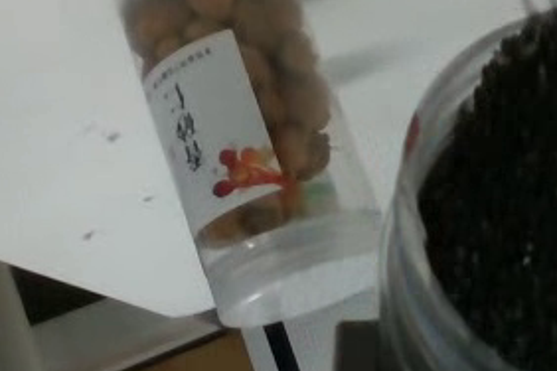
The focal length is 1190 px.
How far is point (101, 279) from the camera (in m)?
0.74
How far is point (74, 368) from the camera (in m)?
1.35
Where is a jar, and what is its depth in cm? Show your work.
Pixel: (271, 182)
Endpoints: (171, 159), (336, 104)
Size in the image = sqrt((336 - 171)^2 + (159 - 104)^2) = 174 px
Actual size ≈ 6.0 cm
Distance = focal length * actual size / size in the image = 1190 * 6.0 / 174 = 41.0 cm
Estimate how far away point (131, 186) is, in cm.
59.8
